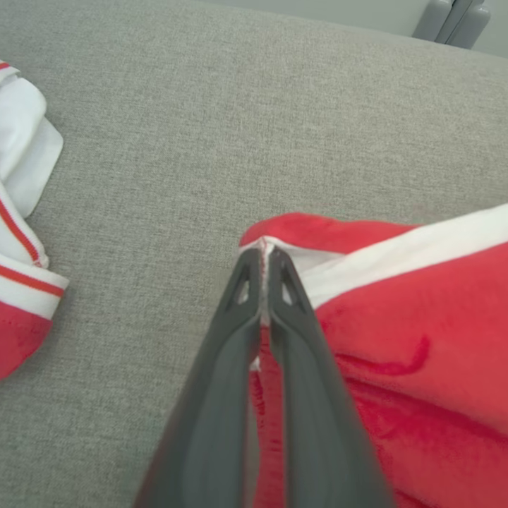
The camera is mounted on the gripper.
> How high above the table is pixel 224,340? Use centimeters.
8.2 cm
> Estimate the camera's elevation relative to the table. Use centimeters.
15.9 cm
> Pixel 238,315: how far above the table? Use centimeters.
7.8 cm
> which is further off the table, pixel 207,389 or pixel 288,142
Pixel 207,389
